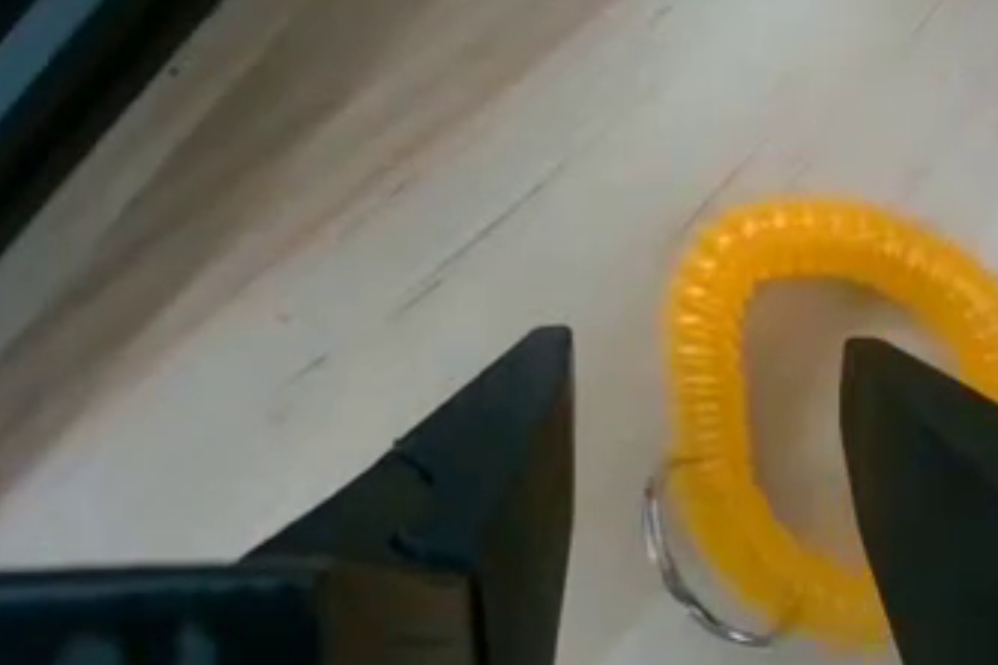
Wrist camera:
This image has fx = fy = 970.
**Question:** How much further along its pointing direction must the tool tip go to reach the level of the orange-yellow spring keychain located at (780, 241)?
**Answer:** Still 1.1 centimetres.

